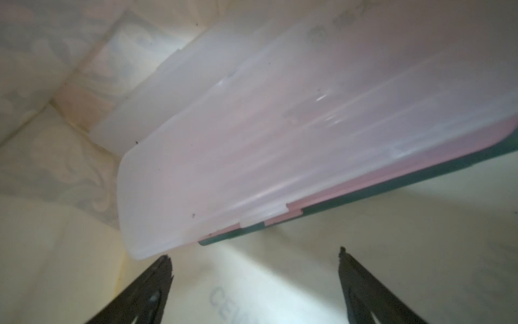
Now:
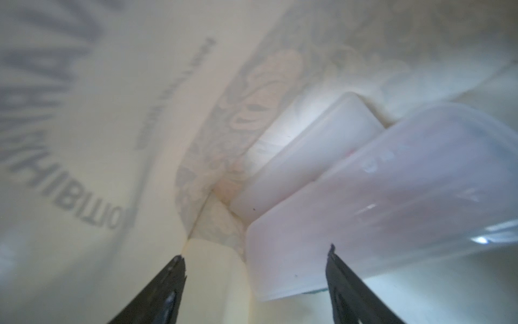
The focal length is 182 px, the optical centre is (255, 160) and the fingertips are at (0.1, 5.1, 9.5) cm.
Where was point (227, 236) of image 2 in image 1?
[67, 187]
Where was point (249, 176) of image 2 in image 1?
[128, 89]
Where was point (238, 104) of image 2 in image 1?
out of view
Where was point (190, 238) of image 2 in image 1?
out of view
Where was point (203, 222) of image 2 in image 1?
[5, 160]
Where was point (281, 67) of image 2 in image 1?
out of view
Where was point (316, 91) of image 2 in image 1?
out of view
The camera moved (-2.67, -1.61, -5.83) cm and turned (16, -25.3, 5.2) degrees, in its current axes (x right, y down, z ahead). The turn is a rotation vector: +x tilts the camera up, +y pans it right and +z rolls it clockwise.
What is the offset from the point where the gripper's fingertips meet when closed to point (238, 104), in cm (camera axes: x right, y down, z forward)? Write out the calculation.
In image 1: out of view, so can't triangulate
Estimated depth: about 13.5 cm
Right of the camera: about -1.2 cm
Down from the camera: about -3.9 cm
Offset = (right, down, depth) - fingertips = (-1.2, -3.9, 13.5) - (0.1, 5.1, 9.5) = (-1.3, -9.0, 4.0) cm
If I closed now, would that point be between the fingertips? no
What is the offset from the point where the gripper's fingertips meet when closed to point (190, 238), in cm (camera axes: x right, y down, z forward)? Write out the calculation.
In image 1: out of view, so can't triangulate
Estimated depth: about 20.4 cm
Right of the camera: about -7.3 cm
Down from the camera: about 8.2 cm
Offset = (right, down, depth) - fingertips = (-7.3, 8.2, 20.4) - (0.1, 5.1, 9.5) = (-7.4, 3.1, 10.9) cm
If I closed now, would that point be between the fingertips? no
